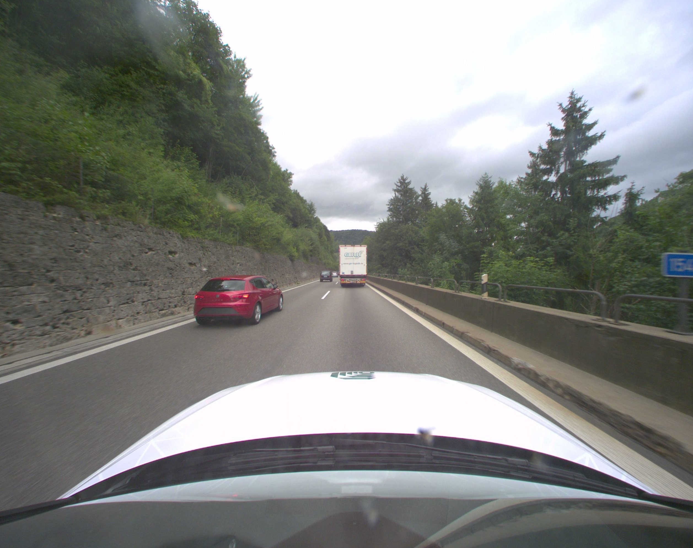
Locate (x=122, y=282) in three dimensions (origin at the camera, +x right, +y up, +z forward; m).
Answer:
(-6.28, -0.25, 7.59)

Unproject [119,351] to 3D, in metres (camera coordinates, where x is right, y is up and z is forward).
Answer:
(-4.52, -1.51, 5.40)

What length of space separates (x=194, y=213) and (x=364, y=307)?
922 cm

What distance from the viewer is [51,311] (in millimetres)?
5685

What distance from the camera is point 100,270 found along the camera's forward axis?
7019 millimetres

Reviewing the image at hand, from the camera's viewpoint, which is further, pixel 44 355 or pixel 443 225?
pixel 443 225

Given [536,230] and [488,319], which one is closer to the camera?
[488,319]

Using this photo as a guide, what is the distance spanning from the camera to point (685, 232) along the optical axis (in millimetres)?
9563

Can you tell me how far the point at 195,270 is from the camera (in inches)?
448

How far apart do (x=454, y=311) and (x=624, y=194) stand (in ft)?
40.7

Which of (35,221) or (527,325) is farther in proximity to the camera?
(35,221)

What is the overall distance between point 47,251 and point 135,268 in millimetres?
2289

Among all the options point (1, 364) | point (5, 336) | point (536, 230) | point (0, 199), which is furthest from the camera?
point (536, 230)

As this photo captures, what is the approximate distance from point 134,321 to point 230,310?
11.6 ft

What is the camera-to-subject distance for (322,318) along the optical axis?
28.6 feet

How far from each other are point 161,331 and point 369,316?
570 centimetres

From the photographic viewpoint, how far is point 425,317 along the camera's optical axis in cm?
859

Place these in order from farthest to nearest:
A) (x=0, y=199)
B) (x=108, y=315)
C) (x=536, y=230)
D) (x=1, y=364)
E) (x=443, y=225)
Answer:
(x=443, y=225) → (x=536, y=230) → (x=108, y=315) → (x=0, y=199) → (x=1, y=364)

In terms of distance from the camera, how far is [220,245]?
1429 cm

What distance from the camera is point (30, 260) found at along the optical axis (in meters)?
5.49

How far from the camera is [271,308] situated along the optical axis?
9.23 m

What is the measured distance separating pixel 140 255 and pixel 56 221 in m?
2.35

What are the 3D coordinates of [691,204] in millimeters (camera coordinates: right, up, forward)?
(10565, 2113, 8041)
